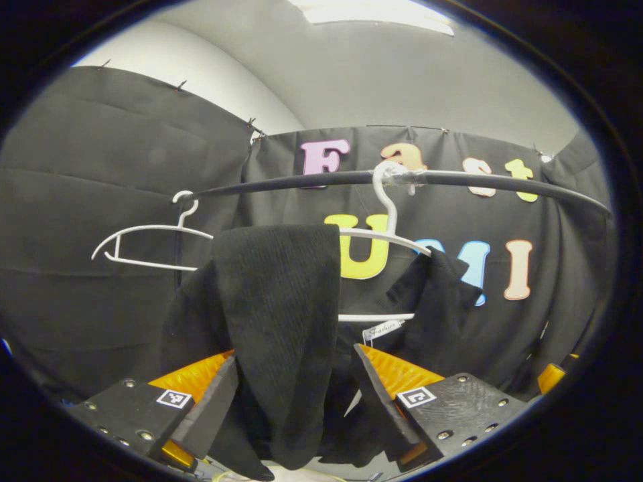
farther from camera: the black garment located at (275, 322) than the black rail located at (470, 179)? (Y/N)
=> N
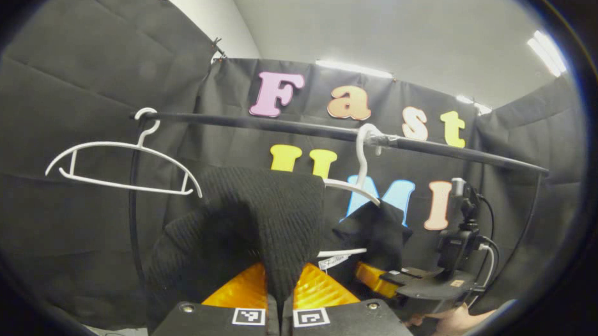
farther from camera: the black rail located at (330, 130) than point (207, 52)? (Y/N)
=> N
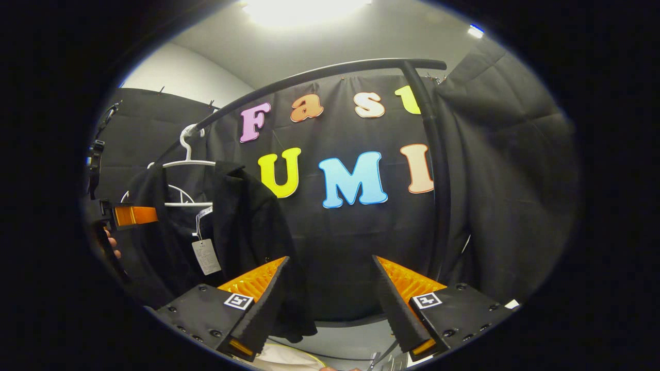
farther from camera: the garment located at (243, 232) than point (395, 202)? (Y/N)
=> N
